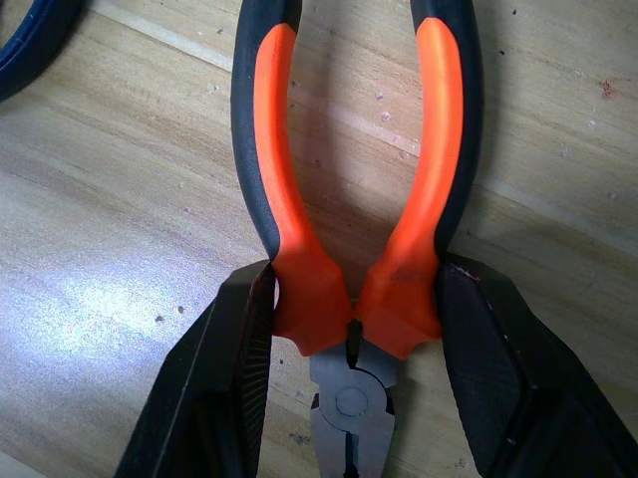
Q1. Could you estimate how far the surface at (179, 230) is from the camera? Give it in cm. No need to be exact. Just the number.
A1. 12

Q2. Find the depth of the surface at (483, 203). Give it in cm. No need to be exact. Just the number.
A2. 10

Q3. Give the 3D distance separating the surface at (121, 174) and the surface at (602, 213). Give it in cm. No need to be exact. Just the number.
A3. 13

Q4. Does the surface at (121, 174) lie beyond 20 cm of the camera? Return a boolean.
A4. false

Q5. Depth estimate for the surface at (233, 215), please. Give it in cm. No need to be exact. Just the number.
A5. 11

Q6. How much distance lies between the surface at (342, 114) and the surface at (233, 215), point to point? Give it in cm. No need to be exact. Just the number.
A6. 4

